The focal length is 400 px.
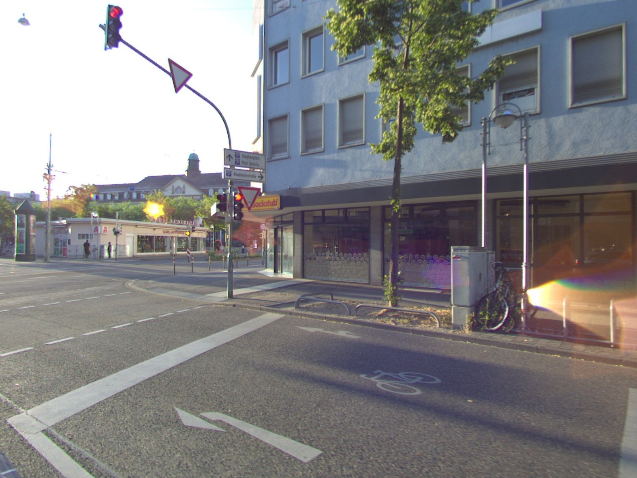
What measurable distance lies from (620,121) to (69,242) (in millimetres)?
45449

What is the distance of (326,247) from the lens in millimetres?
26342

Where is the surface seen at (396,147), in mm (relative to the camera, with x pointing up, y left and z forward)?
(1954, -1721, 9008)

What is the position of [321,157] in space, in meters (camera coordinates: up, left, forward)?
(3.03, -0.13, 15.53)

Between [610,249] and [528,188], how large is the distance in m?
7.77

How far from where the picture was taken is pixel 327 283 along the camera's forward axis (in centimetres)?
1524

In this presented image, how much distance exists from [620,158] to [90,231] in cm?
4027

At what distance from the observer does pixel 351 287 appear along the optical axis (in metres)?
14.0

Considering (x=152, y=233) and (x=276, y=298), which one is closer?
(x=276, y=298)

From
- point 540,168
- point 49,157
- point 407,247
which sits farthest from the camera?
point 49,157

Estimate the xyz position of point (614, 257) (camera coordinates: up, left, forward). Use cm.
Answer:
(-60, -991, 1415)

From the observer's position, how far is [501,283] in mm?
7522

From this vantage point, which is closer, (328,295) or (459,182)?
(459,182)

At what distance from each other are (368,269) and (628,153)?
7671 mm

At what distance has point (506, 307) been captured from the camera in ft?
24.3

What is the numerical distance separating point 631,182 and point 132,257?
4569cm

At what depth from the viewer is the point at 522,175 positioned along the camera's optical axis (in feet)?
32.3

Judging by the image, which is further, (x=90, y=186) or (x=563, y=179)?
(x=90, y=186)

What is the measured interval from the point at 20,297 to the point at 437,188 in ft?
40.3

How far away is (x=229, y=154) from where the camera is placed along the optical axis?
1176 centimetres

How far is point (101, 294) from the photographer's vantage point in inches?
492

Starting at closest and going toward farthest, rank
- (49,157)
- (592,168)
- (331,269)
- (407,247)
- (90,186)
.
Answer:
(592,168)
(331,269)
(407,247)
(49,157)
(90,186)

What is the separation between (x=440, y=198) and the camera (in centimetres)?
1155
